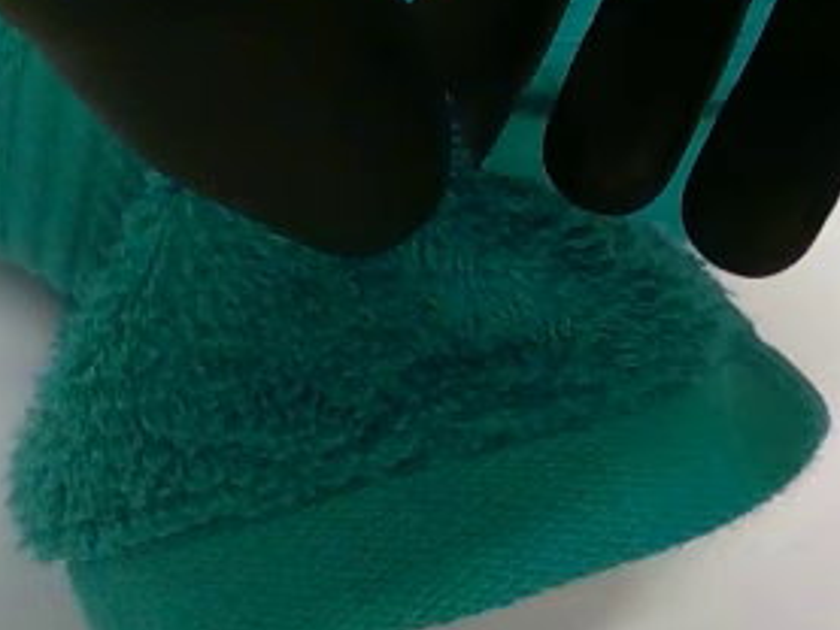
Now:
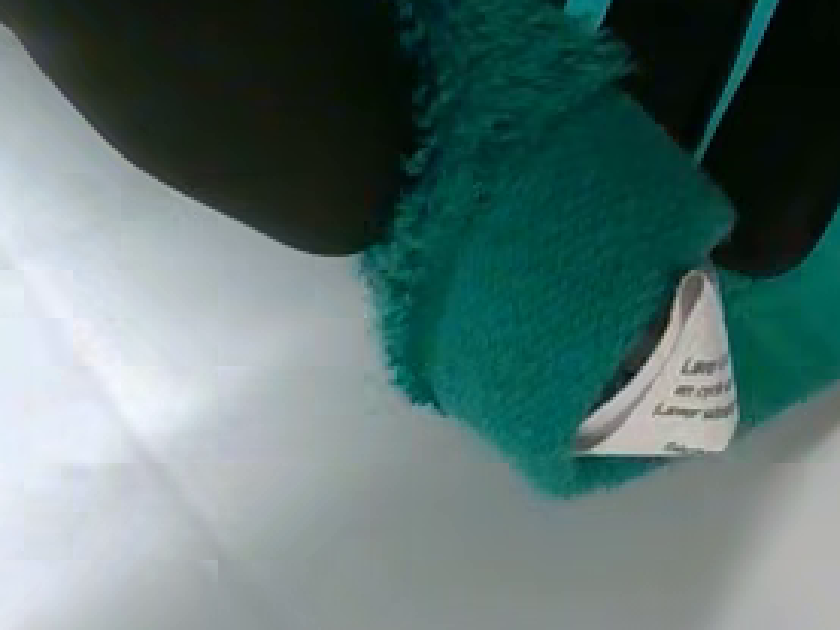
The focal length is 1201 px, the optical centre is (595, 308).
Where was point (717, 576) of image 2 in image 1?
out of view
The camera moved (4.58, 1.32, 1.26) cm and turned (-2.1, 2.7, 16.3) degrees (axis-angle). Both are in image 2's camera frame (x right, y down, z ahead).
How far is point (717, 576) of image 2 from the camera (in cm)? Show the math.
Match in image 1: out of view, so can't triangulate
Estimated depth ≈ 23.3 cm
